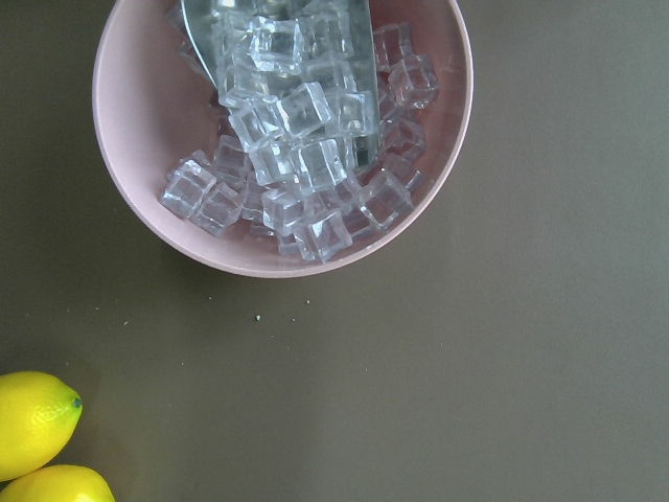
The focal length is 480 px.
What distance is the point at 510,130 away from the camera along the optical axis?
334 mm

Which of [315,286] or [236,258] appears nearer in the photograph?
[236,258]

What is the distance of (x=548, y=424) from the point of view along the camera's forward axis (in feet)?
1.072

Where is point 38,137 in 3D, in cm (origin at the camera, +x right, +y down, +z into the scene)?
(-22.6, -8.5, 36.6)

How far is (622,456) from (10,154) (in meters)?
0.490

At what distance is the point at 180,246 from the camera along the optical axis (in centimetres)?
25.1

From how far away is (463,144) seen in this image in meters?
0.336

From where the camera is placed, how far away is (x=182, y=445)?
349 mm

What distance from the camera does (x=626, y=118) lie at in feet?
1.075

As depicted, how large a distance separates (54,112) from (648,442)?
19.03 inches

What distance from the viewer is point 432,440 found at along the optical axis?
33.3 centimetres

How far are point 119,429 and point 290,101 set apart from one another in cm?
26.7

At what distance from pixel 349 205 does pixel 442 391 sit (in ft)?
0.503

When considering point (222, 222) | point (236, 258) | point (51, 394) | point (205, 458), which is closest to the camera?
point (236, 258)

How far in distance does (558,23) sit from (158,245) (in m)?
0.324

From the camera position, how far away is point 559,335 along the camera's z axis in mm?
328

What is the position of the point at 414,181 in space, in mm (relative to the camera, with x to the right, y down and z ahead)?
(45, -39, 279)

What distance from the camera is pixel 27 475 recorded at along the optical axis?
319 mm

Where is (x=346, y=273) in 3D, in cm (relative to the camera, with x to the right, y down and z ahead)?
(0.8, 1.7, 34.2)

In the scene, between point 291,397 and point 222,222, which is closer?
point 222,222

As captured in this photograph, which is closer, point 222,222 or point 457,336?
point 222,222

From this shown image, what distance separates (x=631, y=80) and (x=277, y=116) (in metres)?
0.247

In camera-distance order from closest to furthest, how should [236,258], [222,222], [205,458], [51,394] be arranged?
[236,258] < [222,222] < [51,394] < [205,458]
